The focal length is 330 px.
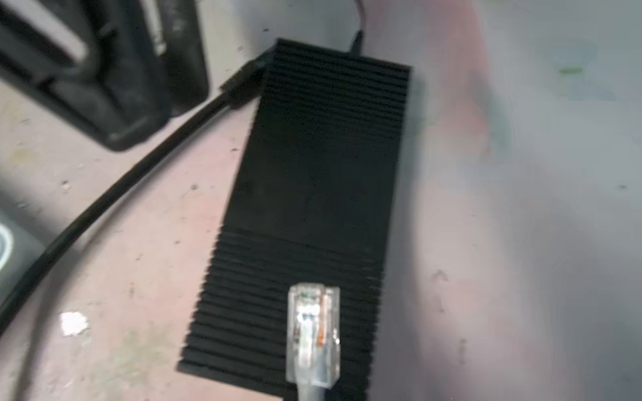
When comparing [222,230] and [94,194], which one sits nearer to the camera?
[222,230]

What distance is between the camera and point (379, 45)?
0.202 meters

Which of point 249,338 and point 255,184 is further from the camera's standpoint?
point 255,184

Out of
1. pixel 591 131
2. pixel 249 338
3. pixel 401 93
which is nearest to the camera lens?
pixel 249 338

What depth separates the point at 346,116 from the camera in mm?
161

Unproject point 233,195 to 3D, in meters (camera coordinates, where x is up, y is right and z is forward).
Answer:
(0.001, -0.037, 0.141)

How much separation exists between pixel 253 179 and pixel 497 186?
12.3cm

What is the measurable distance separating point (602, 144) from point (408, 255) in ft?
0.420

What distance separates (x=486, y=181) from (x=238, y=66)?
14.4 cm

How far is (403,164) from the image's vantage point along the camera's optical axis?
17.5 centimetres

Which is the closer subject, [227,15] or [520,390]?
[520,390]

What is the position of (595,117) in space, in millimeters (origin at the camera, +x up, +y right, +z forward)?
(43, 153, 197)

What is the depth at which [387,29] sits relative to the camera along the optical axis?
0.207m

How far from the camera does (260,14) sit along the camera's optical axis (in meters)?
0.203

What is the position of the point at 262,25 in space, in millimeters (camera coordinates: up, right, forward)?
(96, -35, 200)

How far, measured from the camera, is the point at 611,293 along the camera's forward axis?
0.525 ft

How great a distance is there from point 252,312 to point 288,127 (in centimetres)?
8.0

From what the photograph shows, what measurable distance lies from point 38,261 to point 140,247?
0.040 meters

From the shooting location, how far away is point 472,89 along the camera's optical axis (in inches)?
7.72

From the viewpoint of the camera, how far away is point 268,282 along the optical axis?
12.6cm

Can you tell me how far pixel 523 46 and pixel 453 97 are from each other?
0.061 metres

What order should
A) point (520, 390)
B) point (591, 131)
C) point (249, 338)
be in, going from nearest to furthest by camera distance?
point (249, 338) < point (520, 390) < point (591, 131)

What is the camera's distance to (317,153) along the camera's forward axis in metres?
0.152
